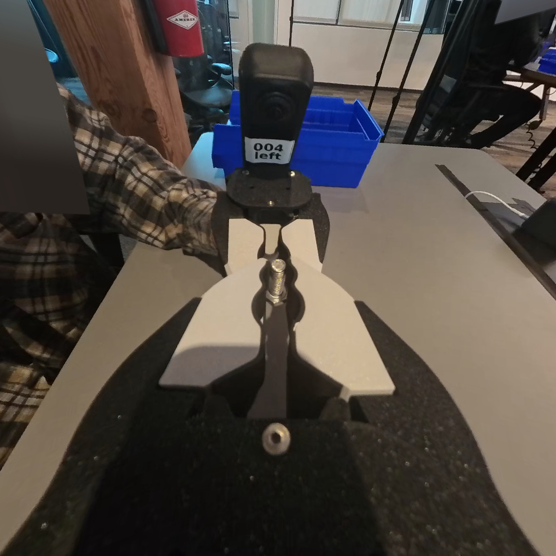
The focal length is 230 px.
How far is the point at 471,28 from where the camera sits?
149.9cm

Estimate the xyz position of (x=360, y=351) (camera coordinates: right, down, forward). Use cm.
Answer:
(2.6, 2.3, 7.4)

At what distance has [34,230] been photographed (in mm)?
263

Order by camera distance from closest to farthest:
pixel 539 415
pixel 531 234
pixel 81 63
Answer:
1. pixel 539 415
2. pixel 531 234
3. pixel 81 63

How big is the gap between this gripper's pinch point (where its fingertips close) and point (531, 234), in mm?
507

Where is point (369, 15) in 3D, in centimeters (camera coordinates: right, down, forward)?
(138.7, -400.1, 355.2)

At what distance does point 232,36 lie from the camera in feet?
11.336

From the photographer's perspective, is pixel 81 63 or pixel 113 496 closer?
pixel 113 496

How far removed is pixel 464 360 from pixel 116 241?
0.586 metres

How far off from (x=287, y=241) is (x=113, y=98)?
2.341 ft

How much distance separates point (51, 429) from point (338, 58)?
5.369 meters

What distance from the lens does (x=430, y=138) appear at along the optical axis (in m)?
2.438

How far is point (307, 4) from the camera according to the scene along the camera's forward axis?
3.461m

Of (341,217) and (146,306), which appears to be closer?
(146,306)

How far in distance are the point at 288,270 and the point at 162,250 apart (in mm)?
274

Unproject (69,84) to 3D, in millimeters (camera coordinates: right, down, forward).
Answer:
(-2398, -2231, 2685)

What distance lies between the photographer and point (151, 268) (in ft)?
1.026

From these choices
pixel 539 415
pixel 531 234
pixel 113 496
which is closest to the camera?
pixel 113 496

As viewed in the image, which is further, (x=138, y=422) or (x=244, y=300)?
(x=244, y=300)

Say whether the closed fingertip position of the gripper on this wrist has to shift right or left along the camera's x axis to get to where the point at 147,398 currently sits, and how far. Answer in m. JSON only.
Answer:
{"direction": "left", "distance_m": 0.033}

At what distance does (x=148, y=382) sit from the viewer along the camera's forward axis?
64 millimetres

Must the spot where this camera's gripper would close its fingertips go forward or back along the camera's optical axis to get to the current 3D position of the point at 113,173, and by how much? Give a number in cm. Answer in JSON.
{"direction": "forward", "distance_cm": 18.1}

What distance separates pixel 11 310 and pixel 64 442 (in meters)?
0.155

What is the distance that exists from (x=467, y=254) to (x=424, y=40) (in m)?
5.243

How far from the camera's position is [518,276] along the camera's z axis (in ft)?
1.107

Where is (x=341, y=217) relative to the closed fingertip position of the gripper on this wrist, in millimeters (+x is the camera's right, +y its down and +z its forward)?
(111, -95, 263)

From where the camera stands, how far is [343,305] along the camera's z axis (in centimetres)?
9.3
